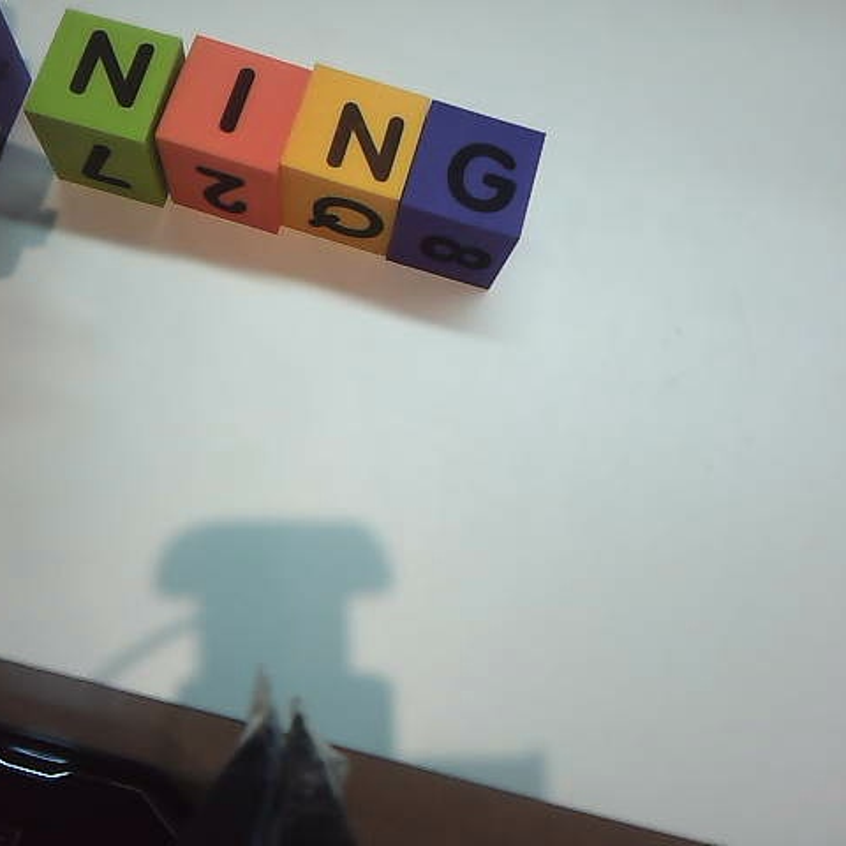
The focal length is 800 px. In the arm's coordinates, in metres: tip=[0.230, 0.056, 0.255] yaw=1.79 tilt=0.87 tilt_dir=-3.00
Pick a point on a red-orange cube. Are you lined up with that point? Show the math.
Red-orange cube: pixel (224, 131)
Spot straight below the gripper: (288, 695)
Gap right in the image ≈ -0.035 m
Gap up in the image ≈ 0.217 m
Image right, in the arm's axes = (cos(yaw), sin(yaw)) = (cos(1.79), sin(1.79)) = (-0.217, 0.976)
Image up, in the arm's axes = (-sin(yaw), cos(yaw)) = (-0.976, -0.217)
Move = gap right × image right + gap up × image up = -0.035 × (-0.217, 0.976) + 0.217 × (-0.976, -0.217) = (-0.204, -0.081) m
Target = tip + move = (0.230, 0.056) + (-0.204, -0.081) = (0.026, -0.025) m
Length of the move = √((-0.204)² + (-0.081)²) = 0.219 m
Lined up (within 0.02 m)? 0.219 ≥ 0.02, so no
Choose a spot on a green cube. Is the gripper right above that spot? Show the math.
Green cube: pixel (106, 80)
Spot straight below the gripper: (288, 695)
Gap right in the image ≈ -0.084 m
Gap up in the image ≈ 0.236 m
Image right, in the arm's axes = (cos(yaw), sin(yaw)) = (cos(1.79), sin(1.79)) = (-0.217, 0.976)
Image up, in the arm's axes = (-sin(yaw), cos(yaw)) = (-0.976, -0.217)
Move = gap right × image right + gap up × image up = -0.084 × (-0.217, 0.976) + 0.236 × (-0.976, -0.217) = (-0.212, -0.133) m
Target = tip + move = (0.230, 0.056) + (-0.212, -0.133) = (0.018, -0.077) m
Length of the move = √((-0.212)² + (-0.133)²) = 0.250 m
Lined up (within 0.02 m)? 0.250 ≥ 0.02, so no
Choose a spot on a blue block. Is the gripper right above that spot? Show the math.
Blue block: pixel (466, 194)
Spot straight below the gripper: (288, 695)
Gap right in the image ≈ 0.064 m
Gap up in the image ≈ 0.197 m
Image right, in the arm's axes = (cos(yaw), sin(yaw)) = (cos(1.79), sin(1.79)) = (-0.217, 0.976)
Image up, in the arm's axes = (-sin(yaw), cos(yaw)) = (-0.976, -0.217)
Move = gap right × image right + gap up × image up = 0.064 × (-0.217, 0.976) + 0.197 × (-0.976, -0.217) = (-0.206, 0.020) m
Target = tip + move = (0.230, 0.056) + (-0.206, 0.020) = (0.024, 0.076) m
Length of the move = √((-0.206)² + 0.020²) = 0.207 m
Lined up (within 0.02 m)? 0.207 ≥ 0.02, so no
